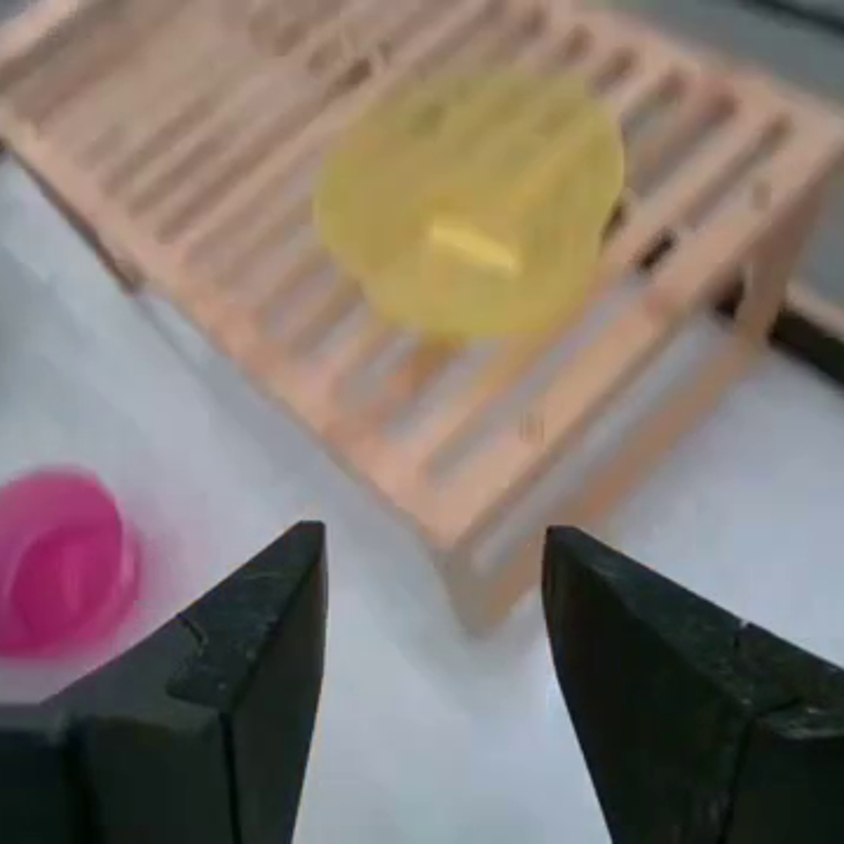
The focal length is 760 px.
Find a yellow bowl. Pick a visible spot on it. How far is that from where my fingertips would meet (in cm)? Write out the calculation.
Where the fingertips would meet: at (442, 557), depth ≈ 10.9 cm
Yellow bowl: at (474, 193), depth ≈ 31.2 cm
Forward = object depth - fingertip depth = 31.2 - 10.9 = 20.3 cm
Right of the fingertips ≈ 3.3 cm
Down from the fingertips ≈ -11.5 cm
Straight-line distance = √(forward² + right² + down²) = √(20.3² + 3.3² + (-11.5)²) = 23.6 cm
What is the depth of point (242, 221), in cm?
37.4
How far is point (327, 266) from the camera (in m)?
0.354
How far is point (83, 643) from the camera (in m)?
0.474
